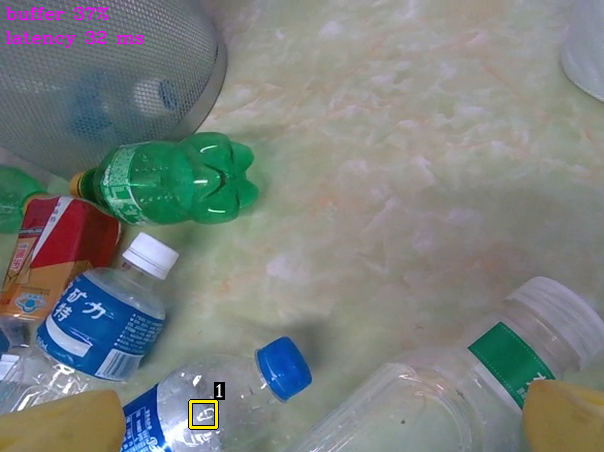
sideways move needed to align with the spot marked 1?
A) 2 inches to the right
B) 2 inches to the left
B)
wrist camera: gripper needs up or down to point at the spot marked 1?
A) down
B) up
A)
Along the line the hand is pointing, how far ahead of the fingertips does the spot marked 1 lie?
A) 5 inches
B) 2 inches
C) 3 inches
C)
